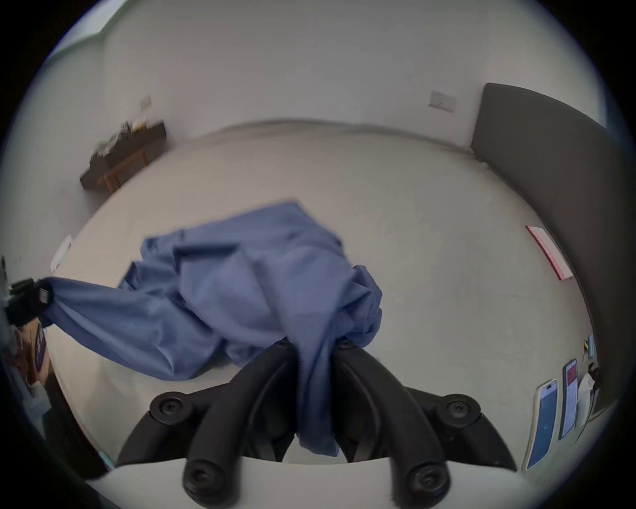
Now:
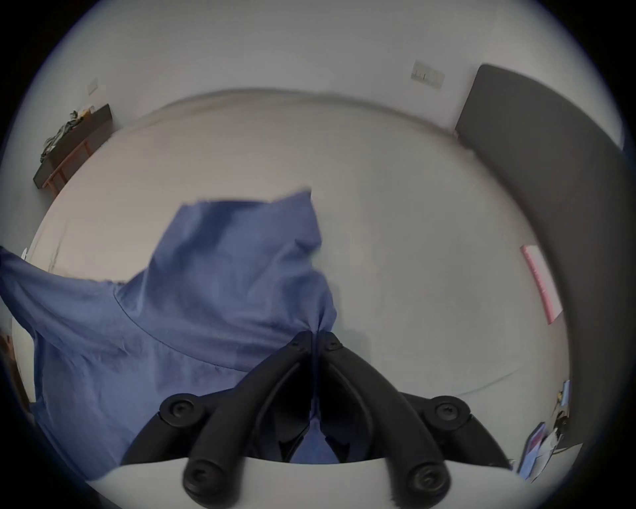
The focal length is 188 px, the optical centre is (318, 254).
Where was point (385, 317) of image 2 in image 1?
[421, 247]
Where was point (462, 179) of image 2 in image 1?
[472, 182]
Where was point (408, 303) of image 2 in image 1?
[434, 242]
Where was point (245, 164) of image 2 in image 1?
[318, 172]
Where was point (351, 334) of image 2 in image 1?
[402, 252]
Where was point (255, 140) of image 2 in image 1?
[319, 158]
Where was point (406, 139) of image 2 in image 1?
[427, 156]
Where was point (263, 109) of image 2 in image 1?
[315, 137]
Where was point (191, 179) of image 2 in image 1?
[280, 178]
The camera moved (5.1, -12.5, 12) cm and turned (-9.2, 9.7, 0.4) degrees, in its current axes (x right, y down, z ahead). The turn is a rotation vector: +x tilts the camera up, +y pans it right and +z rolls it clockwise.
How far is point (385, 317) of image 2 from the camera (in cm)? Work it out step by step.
In image 1: (421, 247)
Lens distortion: too large to triangulate
Depth by eye: about 18.0 cm
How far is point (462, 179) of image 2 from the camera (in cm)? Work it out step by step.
In image 1: (472, 182)
Lens distortion: too large to triangulate
Depth by eye: about 39.1 cm
